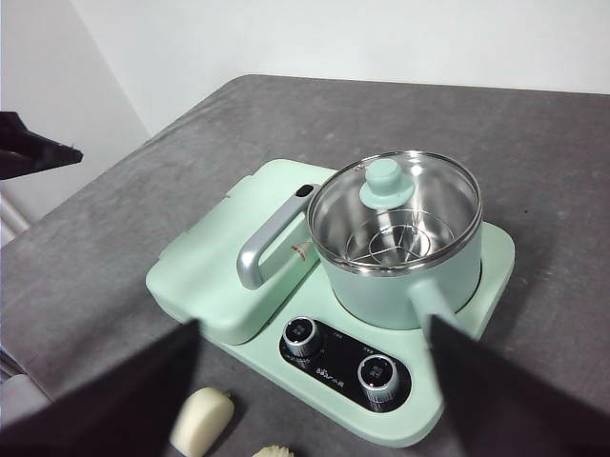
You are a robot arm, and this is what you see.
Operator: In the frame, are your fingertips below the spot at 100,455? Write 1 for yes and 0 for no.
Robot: 0.
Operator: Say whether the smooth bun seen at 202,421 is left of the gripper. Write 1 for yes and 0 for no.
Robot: 1
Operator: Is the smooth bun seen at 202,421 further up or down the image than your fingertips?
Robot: Down.
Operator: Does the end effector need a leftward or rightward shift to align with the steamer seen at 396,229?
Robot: Right.
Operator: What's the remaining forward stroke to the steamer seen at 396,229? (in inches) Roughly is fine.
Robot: Around 11 in.
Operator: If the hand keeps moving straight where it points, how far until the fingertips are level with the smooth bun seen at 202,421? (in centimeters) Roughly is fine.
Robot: Around 21 cm.
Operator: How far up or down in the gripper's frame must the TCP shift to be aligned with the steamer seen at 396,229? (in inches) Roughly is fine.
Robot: Down 3 in.
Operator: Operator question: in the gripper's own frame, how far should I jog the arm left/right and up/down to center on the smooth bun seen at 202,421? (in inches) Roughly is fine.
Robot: Left 4 in; down 10 in.
